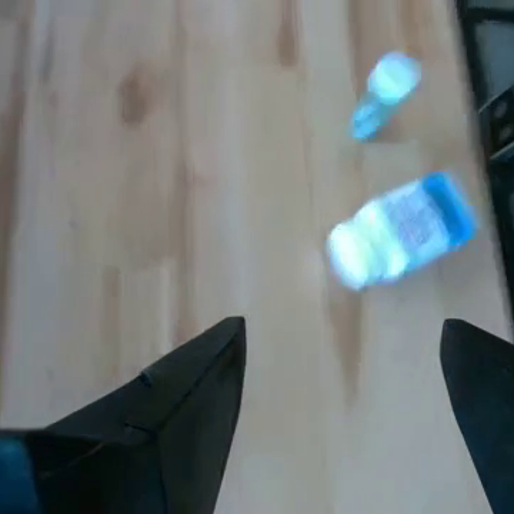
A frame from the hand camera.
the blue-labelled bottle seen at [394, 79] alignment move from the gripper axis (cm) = right: 4.0 and up: 6.3
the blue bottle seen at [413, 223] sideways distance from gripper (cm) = right: 5.2
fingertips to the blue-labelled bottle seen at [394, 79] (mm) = 217
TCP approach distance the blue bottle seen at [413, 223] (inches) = 6.9
